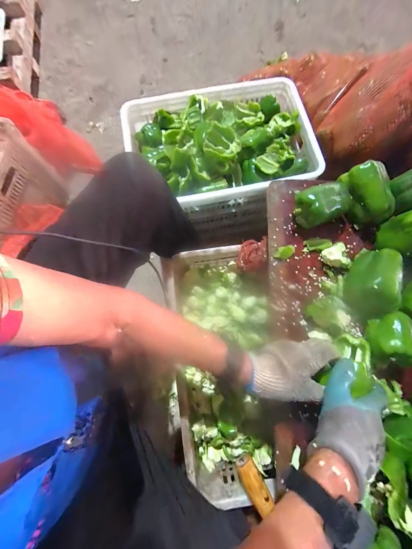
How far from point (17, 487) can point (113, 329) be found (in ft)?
0.529

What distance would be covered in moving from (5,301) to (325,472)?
333 millimetres

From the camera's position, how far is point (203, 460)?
0.507 meters

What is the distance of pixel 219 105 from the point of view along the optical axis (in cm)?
66.3

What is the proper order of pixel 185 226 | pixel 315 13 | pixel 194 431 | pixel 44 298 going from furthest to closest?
pixel 315 13 > pixel 185 226 > pixel 194 431 > pixel 44 298

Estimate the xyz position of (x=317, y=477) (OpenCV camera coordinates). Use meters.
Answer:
(0.114, 0.208, 0.220)

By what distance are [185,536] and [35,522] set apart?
0.241 m

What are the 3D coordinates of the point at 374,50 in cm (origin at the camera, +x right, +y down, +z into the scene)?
(81.8, -108.6, 103.9)

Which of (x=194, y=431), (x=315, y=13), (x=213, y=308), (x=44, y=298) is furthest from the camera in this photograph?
(x=315, y=13)

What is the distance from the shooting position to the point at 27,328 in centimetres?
17.9

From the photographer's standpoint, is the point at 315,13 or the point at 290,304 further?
the point at 315,13

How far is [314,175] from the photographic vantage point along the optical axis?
22.98 inches

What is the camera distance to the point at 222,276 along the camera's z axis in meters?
0.573

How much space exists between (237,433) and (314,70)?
1.124 meters

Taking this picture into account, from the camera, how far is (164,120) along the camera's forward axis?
64.8cm

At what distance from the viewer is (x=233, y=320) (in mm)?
546

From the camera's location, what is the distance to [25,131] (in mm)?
780

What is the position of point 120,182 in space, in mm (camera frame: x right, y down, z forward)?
(-175, -190, 440)

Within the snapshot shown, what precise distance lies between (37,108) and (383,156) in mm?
1189

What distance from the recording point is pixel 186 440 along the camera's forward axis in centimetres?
42.8

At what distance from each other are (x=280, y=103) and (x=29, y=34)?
3.947ft

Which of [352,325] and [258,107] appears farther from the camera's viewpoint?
[258,107]

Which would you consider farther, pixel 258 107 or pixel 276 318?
pixel 258 107
